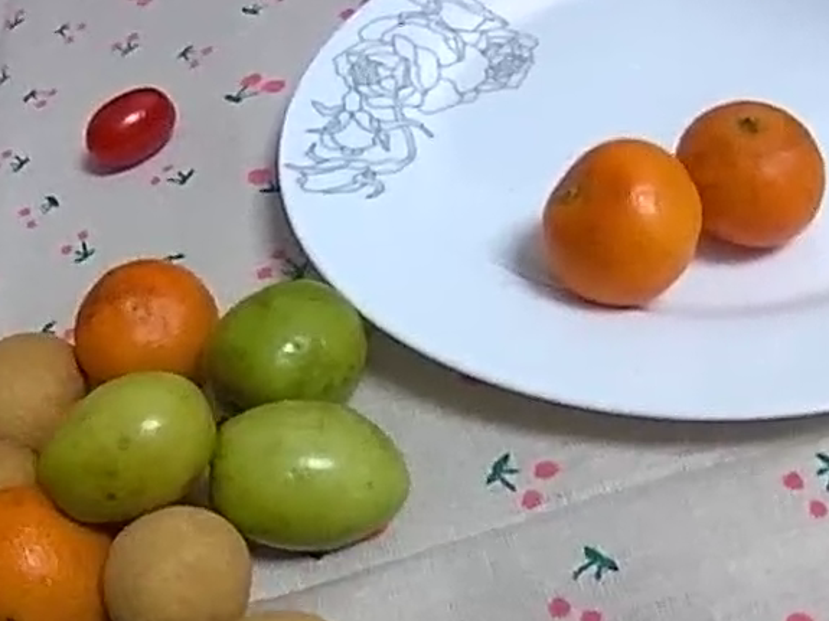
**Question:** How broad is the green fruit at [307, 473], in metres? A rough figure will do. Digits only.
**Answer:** 0.04

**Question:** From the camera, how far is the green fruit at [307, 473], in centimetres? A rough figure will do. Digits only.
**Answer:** 19

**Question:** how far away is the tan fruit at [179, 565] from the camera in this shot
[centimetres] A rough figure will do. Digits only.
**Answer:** 18

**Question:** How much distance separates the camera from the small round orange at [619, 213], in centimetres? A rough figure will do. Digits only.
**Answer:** 19

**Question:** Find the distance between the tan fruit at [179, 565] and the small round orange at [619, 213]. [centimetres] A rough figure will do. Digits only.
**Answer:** 10

